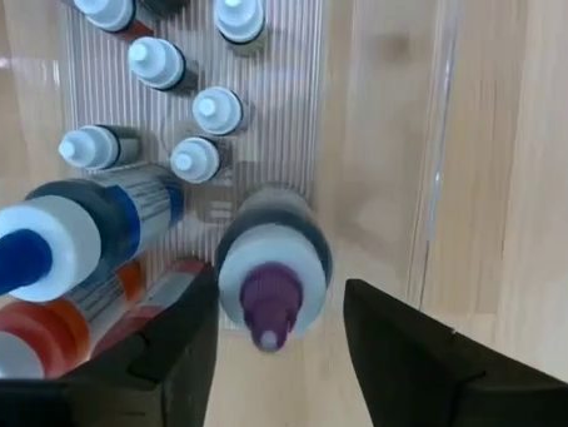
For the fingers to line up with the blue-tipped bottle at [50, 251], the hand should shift 2.4 in left.
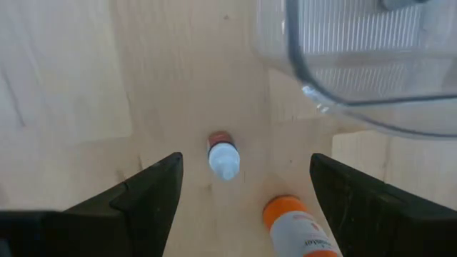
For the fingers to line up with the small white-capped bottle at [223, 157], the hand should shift 0.5 in left.
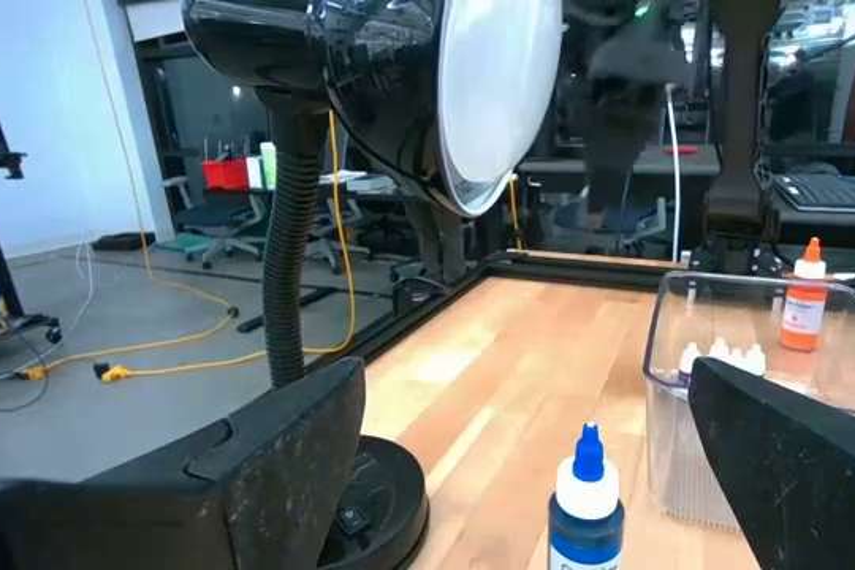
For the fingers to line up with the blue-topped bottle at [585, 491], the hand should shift 1.2 in right.
